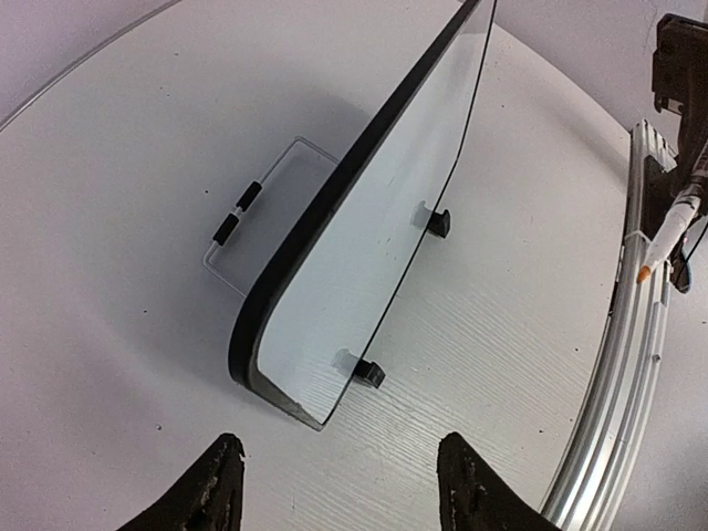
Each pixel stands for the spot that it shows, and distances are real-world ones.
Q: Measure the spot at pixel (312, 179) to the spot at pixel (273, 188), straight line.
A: About 38 mm.
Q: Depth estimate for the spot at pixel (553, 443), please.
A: About 304 mm.
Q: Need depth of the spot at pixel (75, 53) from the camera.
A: About 355 mm.
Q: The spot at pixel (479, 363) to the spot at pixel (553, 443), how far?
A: About 123 mm.
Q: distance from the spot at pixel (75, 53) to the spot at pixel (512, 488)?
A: About 703 mm.
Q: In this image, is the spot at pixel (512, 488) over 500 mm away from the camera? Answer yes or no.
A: No.
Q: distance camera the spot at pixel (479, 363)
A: About 319 mm.
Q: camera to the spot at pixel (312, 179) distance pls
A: About 350 mm.
